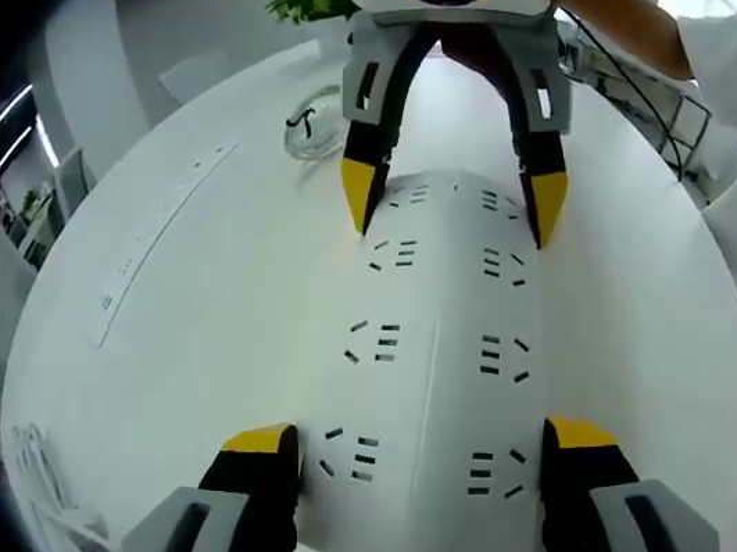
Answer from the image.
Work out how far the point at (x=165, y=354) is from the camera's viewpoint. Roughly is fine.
6 inches.
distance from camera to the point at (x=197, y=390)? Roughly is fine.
6 inches.
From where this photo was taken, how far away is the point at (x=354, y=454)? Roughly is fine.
3 inches.
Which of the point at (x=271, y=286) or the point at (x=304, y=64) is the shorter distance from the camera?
The point at (x=271, y=286).
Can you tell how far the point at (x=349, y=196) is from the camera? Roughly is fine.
7 inches.
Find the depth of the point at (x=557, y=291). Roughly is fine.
6 inches.
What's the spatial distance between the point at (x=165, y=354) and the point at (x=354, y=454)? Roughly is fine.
6 inches.
